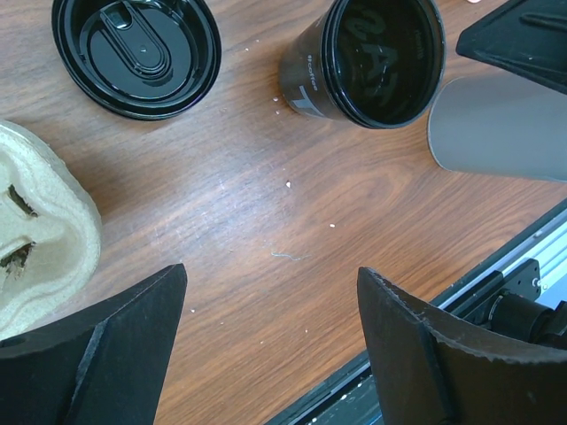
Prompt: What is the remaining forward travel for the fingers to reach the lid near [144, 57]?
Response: 13.5 centimeters

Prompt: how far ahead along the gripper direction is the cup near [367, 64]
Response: 18.3 centimeters

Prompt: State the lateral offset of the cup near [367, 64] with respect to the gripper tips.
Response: 7.0 centimeters to the right

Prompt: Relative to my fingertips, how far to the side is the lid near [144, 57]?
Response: 8.1 centimeters to the left

